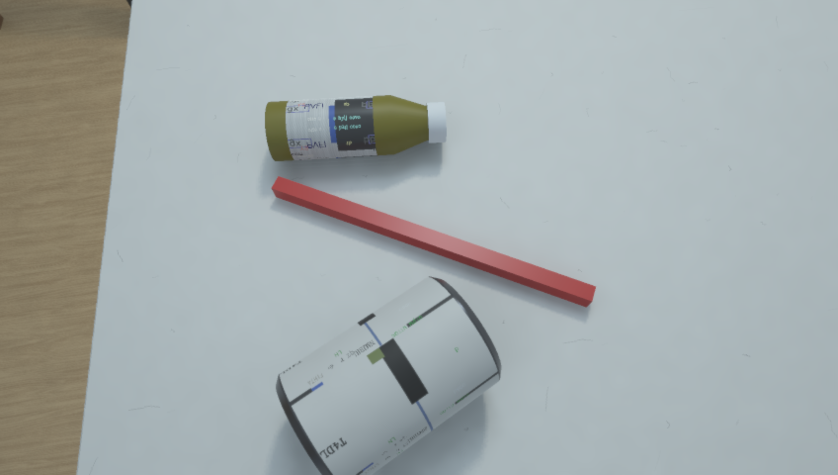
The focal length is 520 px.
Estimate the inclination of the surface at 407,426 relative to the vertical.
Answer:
37°
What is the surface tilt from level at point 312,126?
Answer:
31°
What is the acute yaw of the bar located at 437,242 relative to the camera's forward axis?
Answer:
67°
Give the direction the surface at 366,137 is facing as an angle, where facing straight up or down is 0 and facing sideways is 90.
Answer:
57°
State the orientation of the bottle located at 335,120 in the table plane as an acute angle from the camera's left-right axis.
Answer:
3°
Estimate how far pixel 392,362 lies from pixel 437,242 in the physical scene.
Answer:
12cm
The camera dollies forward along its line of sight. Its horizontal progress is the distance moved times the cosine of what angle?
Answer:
65°
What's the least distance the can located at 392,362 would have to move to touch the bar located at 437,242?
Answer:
4cm
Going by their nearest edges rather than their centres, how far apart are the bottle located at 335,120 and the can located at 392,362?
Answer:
11cm
